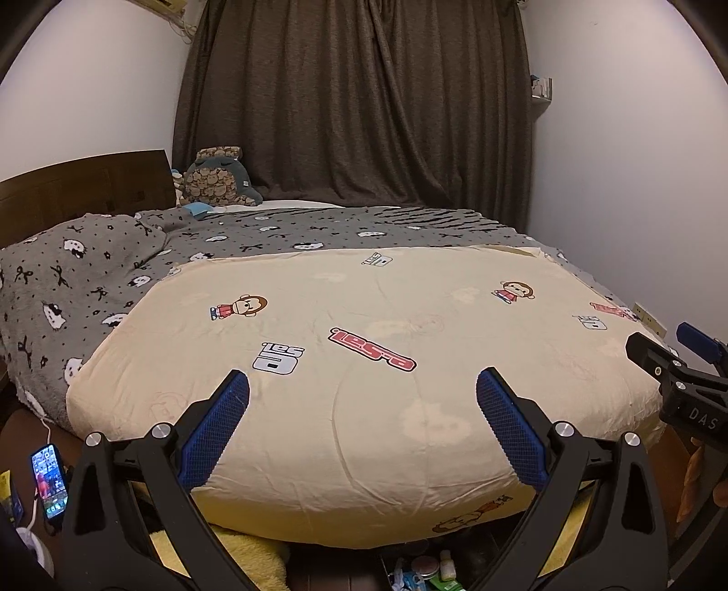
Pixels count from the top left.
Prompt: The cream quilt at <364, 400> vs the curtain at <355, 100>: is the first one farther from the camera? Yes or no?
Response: No.

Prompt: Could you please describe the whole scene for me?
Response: This is a bedroom with a large bed covered by a cream printed cover and grey patterned bedding. A dark brown curtain hangs behind the bed between pale walls. Black gripper arms with blue pads reach in from the bottom of the view.

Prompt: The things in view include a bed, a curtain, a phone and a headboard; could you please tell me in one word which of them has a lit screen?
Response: Phone

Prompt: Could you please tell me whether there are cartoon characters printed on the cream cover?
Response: Yes, there are.

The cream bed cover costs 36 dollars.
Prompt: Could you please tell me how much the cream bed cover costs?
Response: 36 dollars

